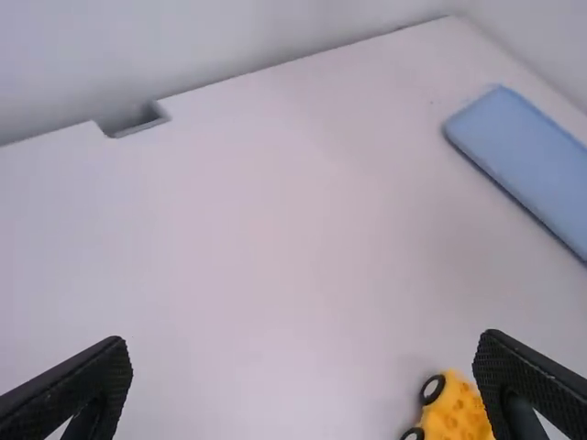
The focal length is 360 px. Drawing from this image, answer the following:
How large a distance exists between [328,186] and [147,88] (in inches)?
8.89

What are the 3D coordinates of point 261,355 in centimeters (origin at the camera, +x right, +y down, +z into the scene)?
(-3.1, 10.1, 27.5)

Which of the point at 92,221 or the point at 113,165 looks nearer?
the point at 92,221

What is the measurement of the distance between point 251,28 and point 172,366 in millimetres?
385

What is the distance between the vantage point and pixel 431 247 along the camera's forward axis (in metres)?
0.40

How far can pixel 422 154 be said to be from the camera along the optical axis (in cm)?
48.2

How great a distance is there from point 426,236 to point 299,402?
230mm

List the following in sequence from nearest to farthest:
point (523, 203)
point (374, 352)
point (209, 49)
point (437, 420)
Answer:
point (437, 420) < point (374, 352) < point (209, 49) < point (523, 203)

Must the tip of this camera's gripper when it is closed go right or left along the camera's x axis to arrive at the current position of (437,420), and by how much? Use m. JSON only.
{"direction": "right", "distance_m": 0.103}

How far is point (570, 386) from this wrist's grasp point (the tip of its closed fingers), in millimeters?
57

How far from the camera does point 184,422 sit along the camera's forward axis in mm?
236

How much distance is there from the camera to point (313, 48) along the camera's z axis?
55.2 cm

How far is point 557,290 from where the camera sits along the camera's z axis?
42.5 centimetres

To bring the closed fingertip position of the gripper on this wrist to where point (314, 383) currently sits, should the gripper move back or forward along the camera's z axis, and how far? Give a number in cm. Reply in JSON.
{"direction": "forward", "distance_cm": 18.1}

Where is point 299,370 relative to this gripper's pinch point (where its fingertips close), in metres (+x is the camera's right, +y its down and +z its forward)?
(-0.002, 0.080, 0.183)

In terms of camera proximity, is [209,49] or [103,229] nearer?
[103,229]

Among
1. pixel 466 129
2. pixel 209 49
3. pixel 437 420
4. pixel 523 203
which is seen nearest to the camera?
pixel 437 420

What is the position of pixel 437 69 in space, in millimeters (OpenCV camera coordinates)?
(243, -276, 636)

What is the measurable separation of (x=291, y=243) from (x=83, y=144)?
210mm

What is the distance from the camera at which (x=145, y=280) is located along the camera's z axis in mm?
276

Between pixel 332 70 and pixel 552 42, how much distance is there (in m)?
0.54

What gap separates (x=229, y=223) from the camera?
12.95 inches

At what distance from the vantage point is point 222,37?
0.41m

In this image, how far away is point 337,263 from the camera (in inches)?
13.53

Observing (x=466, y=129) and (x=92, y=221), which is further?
(x=466, y=129)

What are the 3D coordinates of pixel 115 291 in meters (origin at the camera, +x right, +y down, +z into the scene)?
(-0.139, 0.050, 0.265)

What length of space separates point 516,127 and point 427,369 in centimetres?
47.9
